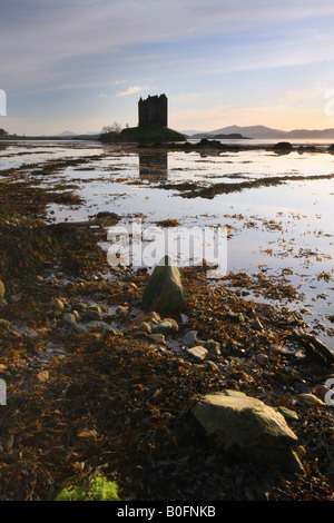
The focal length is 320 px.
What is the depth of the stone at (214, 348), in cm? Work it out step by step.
Opposite edges: (213, 340), (213, 356)
Physical size ≈ 24.2 cm
Size in pixels = 356 − 340 = 16 px
Depth = focal length × physical size ÷ size in pixels = 320 × 24.2 ÷ 16 = 484.0 cm
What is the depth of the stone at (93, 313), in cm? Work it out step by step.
Opposite edges: (84, 312), (102, 312)
Physical size ≈ 28.8 cm
Size in pixels = 102 − 84 = 18 px
Depth = focal length × physical size ÷ size in pixels = 320 × 28.8 ÷ 18 = 512.0 cm
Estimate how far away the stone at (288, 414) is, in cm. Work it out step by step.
Opposite edges: (277, 409), (298, 418)
Physical size ≈ 24.2 cm
Size in pixels = √((298 − 277)² + (418 − 409)²) = 23 px
Depth = focal length × physical size ÷ size in pixels = 320 × 24.2 ÷ 23 = 336.7 cm
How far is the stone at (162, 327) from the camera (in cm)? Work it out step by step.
Opposite edges: (152, 329), (172, 326)
Physical size ≈ 31.1 cm
Size in pixels = √((172 − 152)² + (329 − 326)²) = 20 px
Depth = focal length × physical size ÷ size in pixels = 320 × 31.1 ÷ 20 = 497.6 cm
